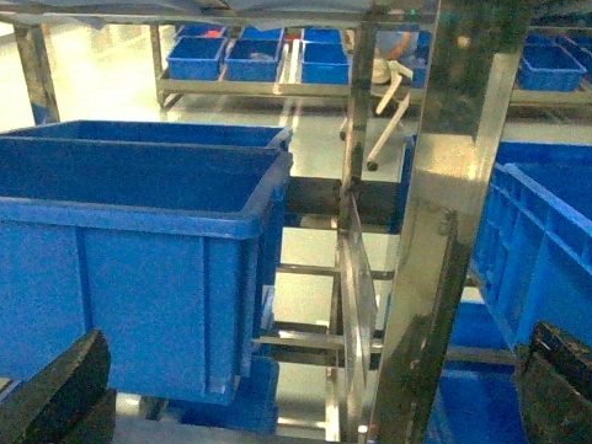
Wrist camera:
From the camera's point of view, how much farther is pixel x=123, y=271 than pixel x=36, y=434? No need to be exact.
Approximately 0.31m
How far is pixel x=241, y=353 from me, looking through this camera? No need to be exact.
Approximately 0.42m
Measure pixel x=100, y=375 to pixel x=129, y=287, straight line. No need to be exact.
Approximately 0.31m
Taking depth into account, what's the distance between pixel x=547, y=358 and pixel x=241, y=353? No need to be exact.
Approximately 0.35m
In this picture, how far from the camera is pixel x=547, y=358? No need to be exact.
Approximately 0.09m
Measure how far pixel x=36, y=434 and pixel x=123, y=271 are from each other. No need to be exact.
Approximately 0.33m
Pixel x=100, y=375 nearer to the lens than pixel x=129, y=287? Return a boolean.
True
